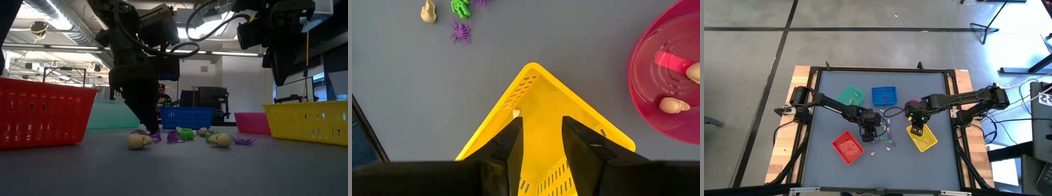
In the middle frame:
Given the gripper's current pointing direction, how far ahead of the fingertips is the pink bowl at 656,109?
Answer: 6.3 centimetres
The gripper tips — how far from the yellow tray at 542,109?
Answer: 10.0 centimetres
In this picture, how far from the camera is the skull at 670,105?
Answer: 16.3 centimetres
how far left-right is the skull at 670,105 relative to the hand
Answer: right: 12.4 centimetres
